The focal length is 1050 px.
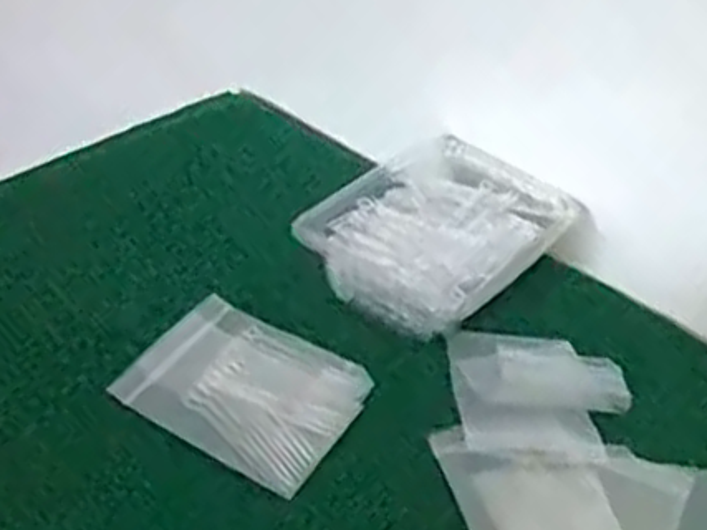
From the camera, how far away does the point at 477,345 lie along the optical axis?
25.77 inches

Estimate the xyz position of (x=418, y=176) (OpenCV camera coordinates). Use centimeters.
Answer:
(4.5, -6.1, 71.9)

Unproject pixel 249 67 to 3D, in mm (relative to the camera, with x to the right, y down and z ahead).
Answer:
(-121, -231, 1224)

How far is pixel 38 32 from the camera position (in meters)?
1.134

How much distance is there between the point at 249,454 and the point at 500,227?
0.792ft

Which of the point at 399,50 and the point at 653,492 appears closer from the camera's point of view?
the point at 653,492

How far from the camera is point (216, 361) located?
607 mm

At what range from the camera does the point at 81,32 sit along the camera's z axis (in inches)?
45.23

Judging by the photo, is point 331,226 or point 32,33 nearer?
point 331,226

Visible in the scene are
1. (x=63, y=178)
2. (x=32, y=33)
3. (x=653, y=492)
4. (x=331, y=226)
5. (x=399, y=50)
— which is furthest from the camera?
(x=399, y=50)

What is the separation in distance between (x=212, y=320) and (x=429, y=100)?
0.791 meters

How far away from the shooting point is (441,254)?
664mm

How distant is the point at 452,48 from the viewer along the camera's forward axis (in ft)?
4.273

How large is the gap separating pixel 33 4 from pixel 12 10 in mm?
23

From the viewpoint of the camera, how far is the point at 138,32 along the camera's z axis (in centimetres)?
116.3

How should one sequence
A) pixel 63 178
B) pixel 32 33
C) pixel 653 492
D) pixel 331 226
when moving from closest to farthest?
1. pixel 653 492
2. pixel 331 226
3. pixel 63 178
4. pixel 32 33

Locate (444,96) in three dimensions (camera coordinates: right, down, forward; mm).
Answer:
(118, -218, 1354)

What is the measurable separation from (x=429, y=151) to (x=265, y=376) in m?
0.227

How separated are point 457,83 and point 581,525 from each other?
0.857 metres

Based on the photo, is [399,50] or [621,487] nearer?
[621,487]

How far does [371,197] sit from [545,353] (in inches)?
6.04

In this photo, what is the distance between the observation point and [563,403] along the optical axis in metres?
0.619

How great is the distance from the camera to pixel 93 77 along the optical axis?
1.191 metres
